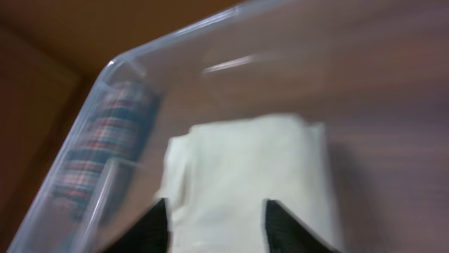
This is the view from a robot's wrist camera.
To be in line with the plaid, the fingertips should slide 11 cm to the left.
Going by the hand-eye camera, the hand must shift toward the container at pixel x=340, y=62 up.
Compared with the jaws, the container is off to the right.
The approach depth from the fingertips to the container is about 18 cm.
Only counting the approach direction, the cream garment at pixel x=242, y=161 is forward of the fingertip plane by 7 cm.
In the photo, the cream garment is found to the right of the gripper.
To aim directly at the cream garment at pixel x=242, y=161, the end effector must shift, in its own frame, down.
